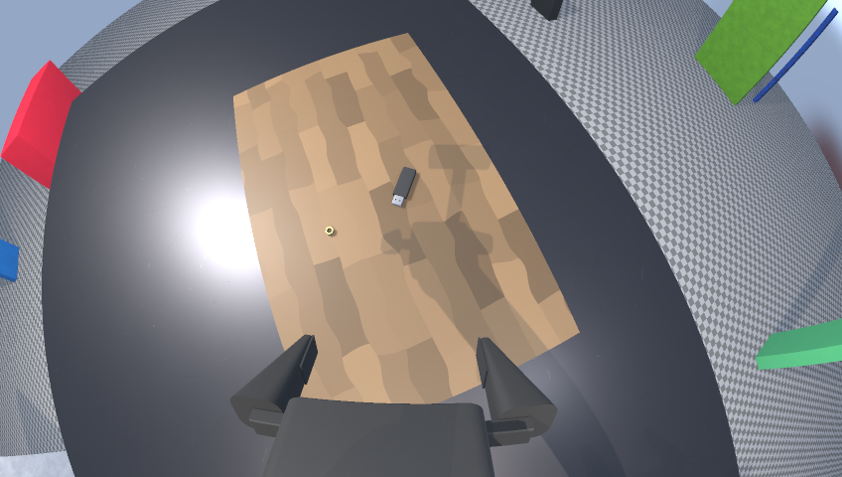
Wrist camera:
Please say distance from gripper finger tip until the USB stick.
0.297 m.
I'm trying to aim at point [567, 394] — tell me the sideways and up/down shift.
0.184 m to the right; 0.201 m down.
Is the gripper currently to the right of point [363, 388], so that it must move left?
Yes.
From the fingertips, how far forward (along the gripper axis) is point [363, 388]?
0.143 m.
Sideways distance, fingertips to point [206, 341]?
0.267 m to the left.
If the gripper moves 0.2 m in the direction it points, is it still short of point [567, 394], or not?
No.
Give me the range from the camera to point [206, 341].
0.359 m.
